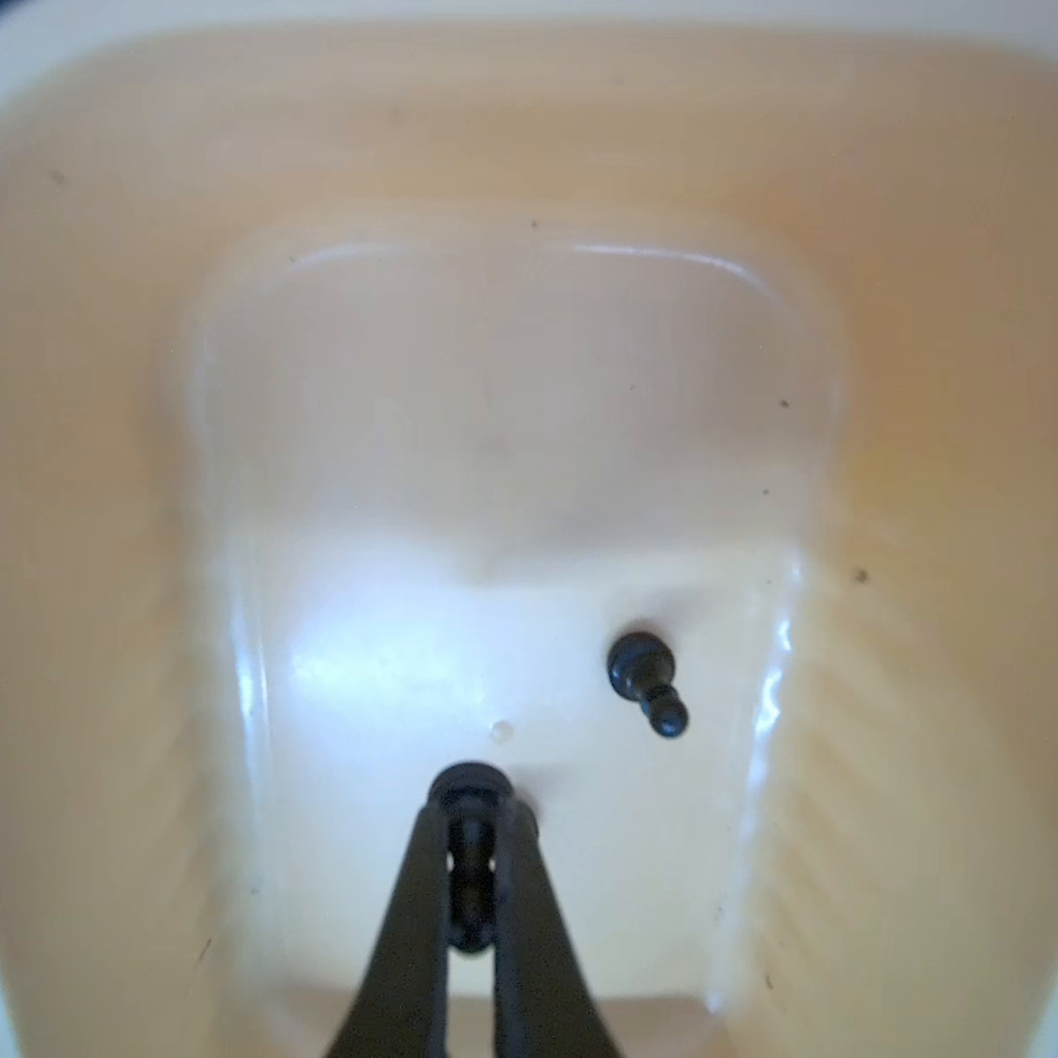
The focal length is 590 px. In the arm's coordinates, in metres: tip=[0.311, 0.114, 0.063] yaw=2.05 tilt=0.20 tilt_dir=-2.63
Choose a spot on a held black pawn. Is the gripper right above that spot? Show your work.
Held black pawn: at (469, 786)
Where the gripper would land: (460, 668)
Error right in the picture ≈ 0.002 m
Error up in the picture ≈ 0.007 m (measured parallel to the ground, though from here the point appears below the landing spot)
Picture right, in the arm's axes = (cos(yaw), sin(yaw)) = (cos(2.05), sin(2.05)) = (-0.461, 0.887)
Picture up, in the arm's axes = (-sin(yaw), cos(yaw)) = (-0.887, -0.461)
Move = error right × picture right + error up × picture up = 0.002 × (-0.461, 0.887) + 0.007 × (-0.887, -0.461) = (-0.007, -0.001) m
Target = tip + move = (0.311, 0.114) + (-0.007, -0.001) = (0.304, 0.113) m
Length of the move = √((-0.007)² + (-0.001)²) = 0.007 m
Lined up (within 0.02 m)? 0.007 < 0.02, so yes
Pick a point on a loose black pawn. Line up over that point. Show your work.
Loose black pawn: at (646, 683)
Where the gripper would land: (460, 668)
Error right in the picture ≈ 0.041 m
Error up in the picture ≈ 0.003 m
Picture right, in the arm's axes = (cos(yaw), sin(yaw)) = (cos(2.05), sin(2.05)) = (-0.461, 0.887)
Picture up, in the arm's axes = (-sin(yaw), cos(yaw)) = (-0.887, -0.461)
Move = error right × picture right + error up × picture up = 0.041 × (-0.461, 0.887) + 0.003 × (-0.887, -0.461) = (-0.022, 0.035) m
Target = tip + move = (0.311, 0.114) + (-0.022, 0.035) = (0.289, 0.149) m
Length of the move = √((-0.022)² + 0.035²) = 0.041 m
Lined up before the move (within 0.02 m)? 0.041 ≥ 0.02, so no
